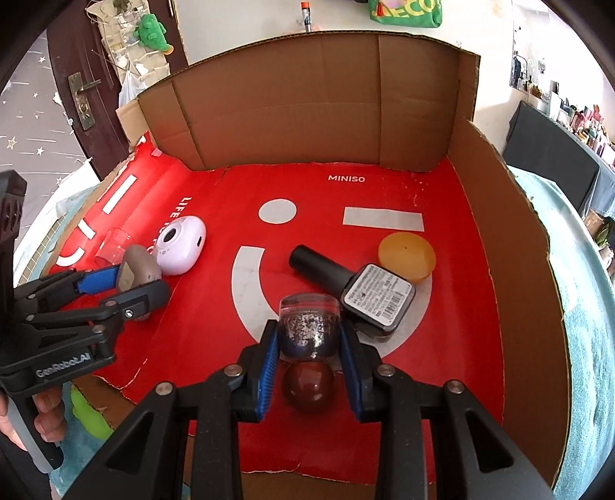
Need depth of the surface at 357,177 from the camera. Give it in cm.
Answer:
Its depth is about 21.1 cm.
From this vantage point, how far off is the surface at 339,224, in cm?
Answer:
18.1 cm or so.
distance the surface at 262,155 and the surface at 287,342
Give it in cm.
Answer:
approx 20.8 cm
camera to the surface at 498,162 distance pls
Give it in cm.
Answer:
Roughly 9.2 cm from the viewpoint.
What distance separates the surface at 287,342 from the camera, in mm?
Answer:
It's roughly 107 mm from the lens.
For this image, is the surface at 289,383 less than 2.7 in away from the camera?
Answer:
no
